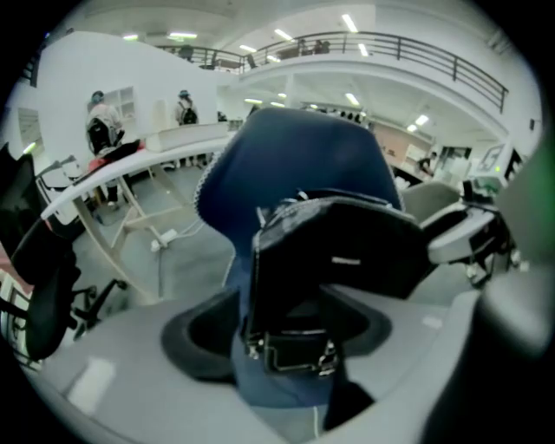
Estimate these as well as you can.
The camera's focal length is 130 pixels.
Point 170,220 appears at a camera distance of 1054 mm.
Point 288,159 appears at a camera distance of 221 mm.
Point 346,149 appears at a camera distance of 217 mm.
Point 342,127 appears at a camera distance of 208 mm.
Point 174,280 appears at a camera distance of 660 mm.
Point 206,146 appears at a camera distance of 238 mm.
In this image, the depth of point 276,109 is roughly 201 mm.
